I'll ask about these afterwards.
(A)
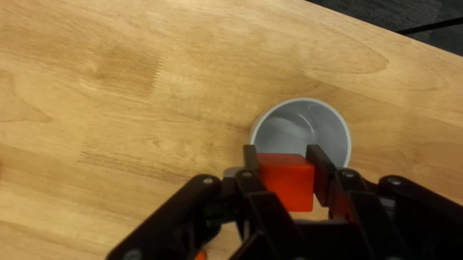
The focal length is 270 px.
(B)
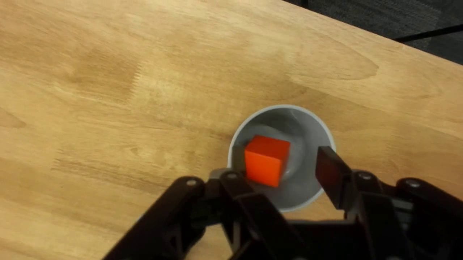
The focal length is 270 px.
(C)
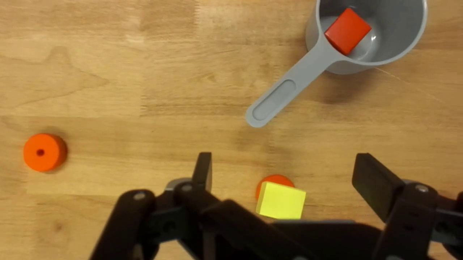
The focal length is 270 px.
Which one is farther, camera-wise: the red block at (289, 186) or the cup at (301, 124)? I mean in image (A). The cup.
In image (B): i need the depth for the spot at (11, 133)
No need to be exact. 25 centimetres.
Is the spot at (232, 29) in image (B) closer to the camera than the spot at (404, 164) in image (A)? Yes.
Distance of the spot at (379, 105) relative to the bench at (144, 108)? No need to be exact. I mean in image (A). 25 centimetres.
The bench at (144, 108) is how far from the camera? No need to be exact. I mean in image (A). 27 centimetres.
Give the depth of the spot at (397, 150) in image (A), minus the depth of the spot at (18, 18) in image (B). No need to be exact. 5 centimetres.
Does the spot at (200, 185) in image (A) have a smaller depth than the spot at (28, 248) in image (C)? Yes.
